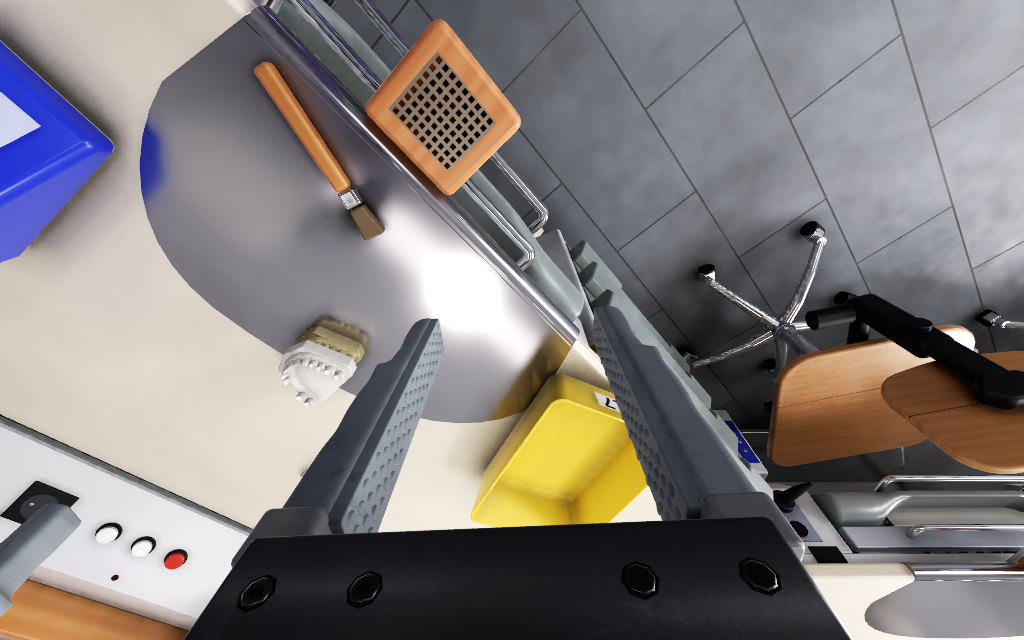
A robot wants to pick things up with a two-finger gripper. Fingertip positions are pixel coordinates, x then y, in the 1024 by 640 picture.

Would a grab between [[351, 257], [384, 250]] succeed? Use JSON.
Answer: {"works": false, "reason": "misses"}

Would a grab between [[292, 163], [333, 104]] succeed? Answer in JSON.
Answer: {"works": true}

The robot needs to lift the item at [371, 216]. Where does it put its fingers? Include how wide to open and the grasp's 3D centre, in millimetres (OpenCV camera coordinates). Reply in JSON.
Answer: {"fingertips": [[308, 166], [344, 148]], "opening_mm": 36, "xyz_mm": [-156, -137, 323]}

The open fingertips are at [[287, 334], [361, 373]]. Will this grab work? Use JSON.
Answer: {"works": true}

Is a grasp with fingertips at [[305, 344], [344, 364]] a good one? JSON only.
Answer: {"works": false, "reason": "too_narrow"}

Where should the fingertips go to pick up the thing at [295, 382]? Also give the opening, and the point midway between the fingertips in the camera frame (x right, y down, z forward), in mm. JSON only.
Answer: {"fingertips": [[280, 340], [355, 380]], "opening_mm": 84, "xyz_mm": [-203, 43, 405]}

